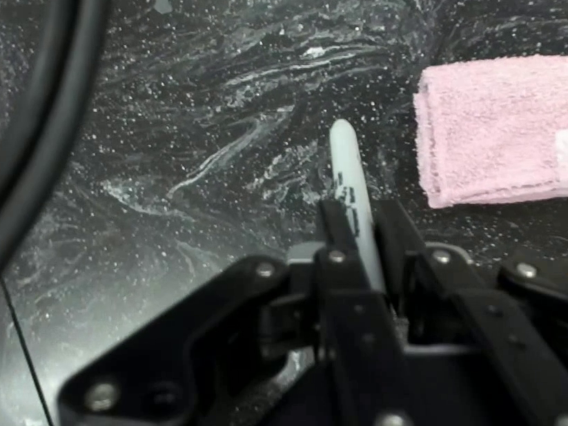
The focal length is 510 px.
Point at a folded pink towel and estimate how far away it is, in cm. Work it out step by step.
Position in the image: (508, 123)
Endpoints: (557, 56), (557, 197)
Apparent size = 197 - 56 = 141 px
Actual size ≈ 7.3 cm
Distance from the camera = focal length * actual size / apparent size = 510 * 7.3 / 141 = 26.4 cm
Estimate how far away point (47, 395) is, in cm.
39.1
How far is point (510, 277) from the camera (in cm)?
11.7
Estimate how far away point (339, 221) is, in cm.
15.0
